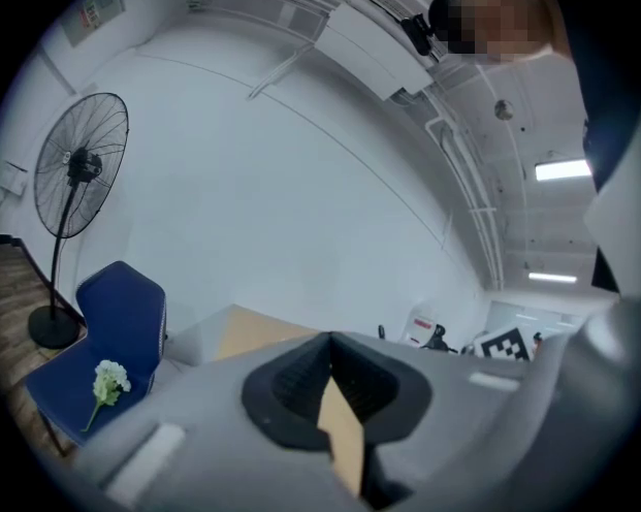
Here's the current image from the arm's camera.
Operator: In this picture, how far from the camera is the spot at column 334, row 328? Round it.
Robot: The camera is 4 feet from the spot at column 334, row 328.
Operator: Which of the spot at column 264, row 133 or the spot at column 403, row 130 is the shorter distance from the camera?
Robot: The spot at column 264, row 133 is closest.
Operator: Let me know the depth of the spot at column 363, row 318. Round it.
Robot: Approximately 4 feet.
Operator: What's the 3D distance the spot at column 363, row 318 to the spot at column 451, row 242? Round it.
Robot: Best guess: 7 feet.
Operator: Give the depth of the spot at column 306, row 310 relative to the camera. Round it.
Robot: It's 3 feet away.
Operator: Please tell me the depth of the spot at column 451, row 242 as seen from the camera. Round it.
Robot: About 7 feet.
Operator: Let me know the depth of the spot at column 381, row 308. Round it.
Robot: 4 feet, roughly.
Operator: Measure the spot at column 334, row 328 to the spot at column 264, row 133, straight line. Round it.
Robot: roughly 5 feet
